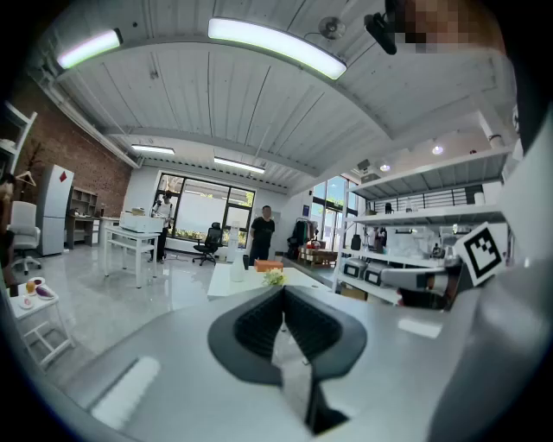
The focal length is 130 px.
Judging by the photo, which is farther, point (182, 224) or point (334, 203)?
point (334, 203)

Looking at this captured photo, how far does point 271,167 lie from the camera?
343.9cm

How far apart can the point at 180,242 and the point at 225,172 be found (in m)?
2.721

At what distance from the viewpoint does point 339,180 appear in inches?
237.71

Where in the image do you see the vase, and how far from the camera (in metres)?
(236,265), 0.788 metres

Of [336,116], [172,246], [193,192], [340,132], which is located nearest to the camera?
[336,116]

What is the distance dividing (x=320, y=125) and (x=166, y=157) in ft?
14.452

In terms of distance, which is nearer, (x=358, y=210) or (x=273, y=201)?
(x=273, y=201)

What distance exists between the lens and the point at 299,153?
2634 millimetres

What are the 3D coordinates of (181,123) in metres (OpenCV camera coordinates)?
(-1.913, -1.888, 1.797)

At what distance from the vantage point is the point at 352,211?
6053mm

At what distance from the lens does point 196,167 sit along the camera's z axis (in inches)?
145.38

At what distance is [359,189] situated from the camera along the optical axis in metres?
1.549

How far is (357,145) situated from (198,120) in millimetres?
2951

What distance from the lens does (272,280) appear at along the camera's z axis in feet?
2.522

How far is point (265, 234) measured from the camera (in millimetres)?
2455

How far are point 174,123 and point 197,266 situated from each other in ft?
10.582

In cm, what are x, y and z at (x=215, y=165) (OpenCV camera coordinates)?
(-197.5, -172.0, 357.2)
